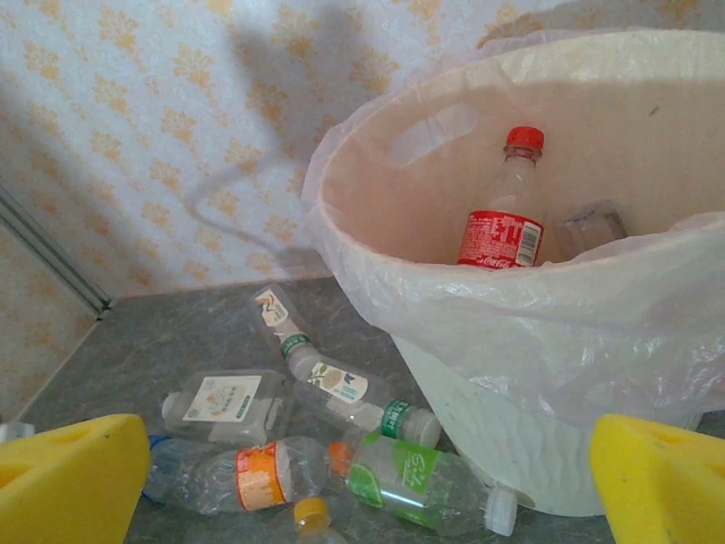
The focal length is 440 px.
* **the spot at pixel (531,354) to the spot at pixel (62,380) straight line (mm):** 817
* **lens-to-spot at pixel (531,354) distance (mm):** 193
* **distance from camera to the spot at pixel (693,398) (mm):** 190
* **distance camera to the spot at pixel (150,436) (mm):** 510
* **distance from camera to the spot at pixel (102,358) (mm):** 750
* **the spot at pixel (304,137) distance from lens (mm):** 564
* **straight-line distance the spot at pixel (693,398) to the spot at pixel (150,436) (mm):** 526
